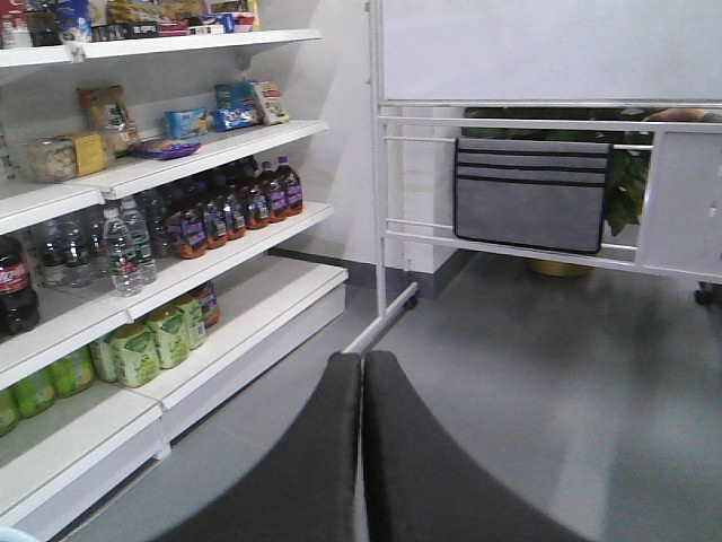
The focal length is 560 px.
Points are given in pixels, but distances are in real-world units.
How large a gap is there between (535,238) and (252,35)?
37.24 inches

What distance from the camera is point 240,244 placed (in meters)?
1.712

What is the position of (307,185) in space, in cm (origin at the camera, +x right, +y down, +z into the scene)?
(-20.9, -28.3, 227.4)

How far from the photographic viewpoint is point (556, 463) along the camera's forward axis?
124.3cm

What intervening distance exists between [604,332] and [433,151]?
0.769 metres

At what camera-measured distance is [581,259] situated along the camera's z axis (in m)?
1.358

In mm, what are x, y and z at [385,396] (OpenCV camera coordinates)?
(5, 25, 97)

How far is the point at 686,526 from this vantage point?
42.64 inches

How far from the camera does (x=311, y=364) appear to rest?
1.855 meters

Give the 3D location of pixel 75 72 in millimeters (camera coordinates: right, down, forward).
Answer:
(-762, -491, 1511)

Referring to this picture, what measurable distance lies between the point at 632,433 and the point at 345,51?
134.2 centimetres

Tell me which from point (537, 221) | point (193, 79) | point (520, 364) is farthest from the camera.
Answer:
point (193, 79)

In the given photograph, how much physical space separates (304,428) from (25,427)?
1.529m

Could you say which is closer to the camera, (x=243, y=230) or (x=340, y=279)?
(x=243, y=230)

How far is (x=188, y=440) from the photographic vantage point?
152.2 cm

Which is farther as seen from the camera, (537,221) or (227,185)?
(227,185)

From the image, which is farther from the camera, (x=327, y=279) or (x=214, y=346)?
(x=327, y=279)

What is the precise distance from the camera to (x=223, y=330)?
1.739 metres

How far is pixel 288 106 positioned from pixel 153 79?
23.11 inches

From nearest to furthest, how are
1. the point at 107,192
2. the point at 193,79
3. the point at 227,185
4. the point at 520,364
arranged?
the point at 107,192 < the point at 520,364 < the point at 227,185 < the point at 193,79

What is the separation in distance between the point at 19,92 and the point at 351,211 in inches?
40.81

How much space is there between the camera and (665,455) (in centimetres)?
125.0

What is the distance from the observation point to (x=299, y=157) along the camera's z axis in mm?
2240
